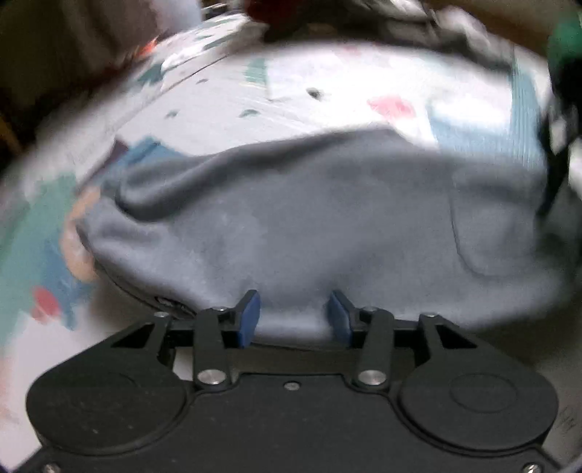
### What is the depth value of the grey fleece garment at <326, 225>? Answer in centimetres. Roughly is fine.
16

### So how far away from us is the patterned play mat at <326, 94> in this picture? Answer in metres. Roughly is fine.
0.32

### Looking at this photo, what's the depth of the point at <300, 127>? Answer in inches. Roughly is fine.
11

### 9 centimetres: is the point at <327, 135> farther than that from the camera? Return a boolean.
True

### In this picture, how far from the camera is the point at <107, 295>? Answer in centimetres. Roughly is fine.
19

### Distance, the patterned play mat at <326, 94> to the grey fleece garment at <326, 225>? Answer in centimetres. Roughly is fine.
24

